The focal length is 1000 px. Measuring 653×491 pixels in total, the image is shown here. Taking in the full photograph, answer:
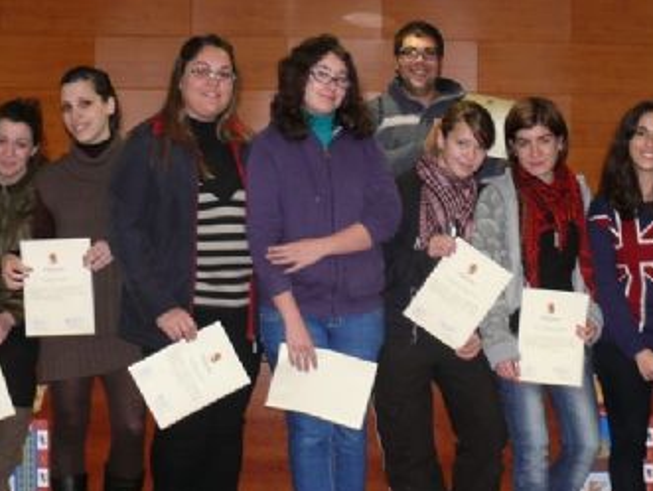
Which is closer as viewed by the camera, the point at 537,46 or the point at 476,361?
the point at 476,361

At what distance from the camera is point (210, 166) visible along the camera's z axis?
3.11m

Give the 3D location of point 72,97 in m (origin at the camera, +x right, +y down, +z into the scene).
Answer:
(-0.79, -0.47, 3.22)

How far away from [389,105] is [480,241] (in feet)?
3.79

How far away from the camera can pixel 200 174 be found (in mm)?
3090

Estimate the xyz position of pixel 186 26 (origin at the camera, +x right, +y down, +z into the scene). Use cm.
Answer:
(-88, -139, 644)

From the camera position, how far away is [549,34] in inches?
251

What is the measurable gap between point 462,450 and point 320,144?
107 centimetres

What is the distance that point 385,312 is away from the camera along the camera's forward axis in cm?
313

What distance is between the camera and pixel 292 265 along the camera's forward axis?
2.97 metres

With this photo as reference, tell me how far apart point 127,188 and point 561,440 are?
1616 mm

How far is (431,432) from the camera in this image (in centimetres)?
314

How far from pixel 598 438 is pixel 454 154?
1015 millimetres

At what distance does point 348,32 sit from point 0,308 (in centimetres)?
357

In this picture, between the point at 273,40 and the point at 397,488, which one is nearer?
the point at 397,488

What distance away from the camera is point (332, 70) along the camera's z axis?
304cm

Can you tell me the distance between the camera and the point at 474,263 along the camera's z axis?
118 inches

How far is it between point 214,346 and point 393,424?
606 millimetres

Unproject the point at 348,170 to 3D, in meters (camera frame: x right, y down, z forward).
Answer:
(0.07, -0.23, 3.08)

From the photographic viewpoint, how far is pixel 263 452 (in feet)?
11.5

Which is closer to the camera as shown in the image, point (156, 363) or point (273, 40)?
point (156, 363)
